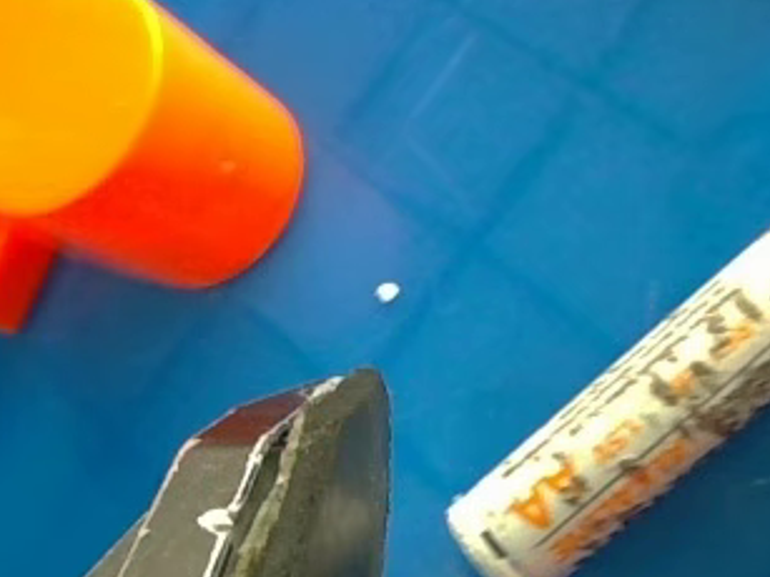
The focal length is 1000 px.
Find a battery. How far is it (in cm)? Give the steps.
Pixel: (653, 412)
Edge pixels: (612, 366), (693, 462)
Apparent size = √((693 - 612)² + (462 - 366)²) = 126 px
True size ≈ 1.3 cm
Depth = focal length × true size / apparent size = 1000 × 1.3 / 126 = 10.3 cm
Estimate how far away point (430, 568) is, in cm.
11.4
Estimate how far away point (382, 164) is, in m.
0.13
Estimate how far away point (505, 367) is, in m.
0.12
